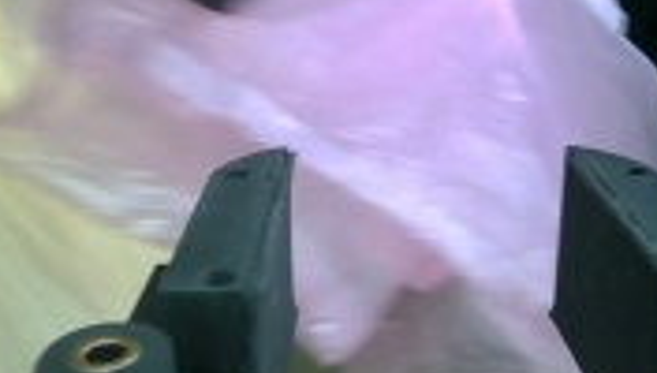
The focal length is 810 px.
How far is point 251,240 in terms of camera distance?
0.079m

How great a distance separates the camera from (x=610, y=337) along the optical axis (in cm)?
8.4

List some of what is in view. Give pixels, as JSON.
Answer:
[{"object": "bag", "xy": [449, 102]}]

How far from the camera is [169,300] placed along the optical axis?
0.234ft

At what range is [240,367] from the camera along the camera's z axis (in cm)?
7.2

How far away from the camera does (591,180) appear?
0.297ft
